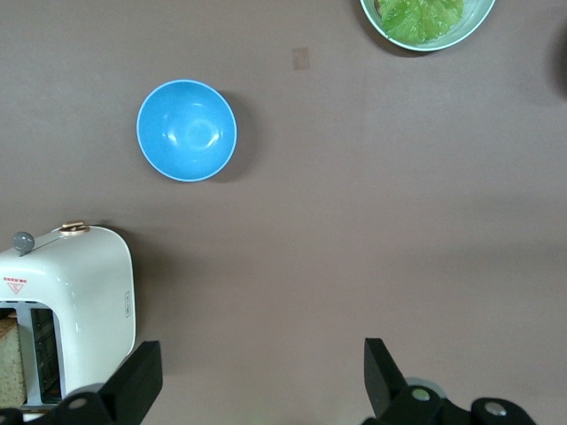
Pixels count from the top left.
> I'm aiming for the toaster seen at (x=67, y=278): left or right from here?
left
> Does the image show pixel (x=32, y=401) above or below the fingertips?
below
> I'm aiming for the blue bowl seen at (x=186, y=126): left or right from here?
left
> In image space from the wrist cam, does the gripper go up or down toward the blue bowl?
up
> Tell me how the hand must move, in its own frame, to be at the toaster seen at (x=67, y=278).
24.6 cm left, 3.1 cm down, 23.2 cm forward
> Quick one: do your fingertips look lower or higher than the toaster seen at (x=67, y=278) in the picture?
lower
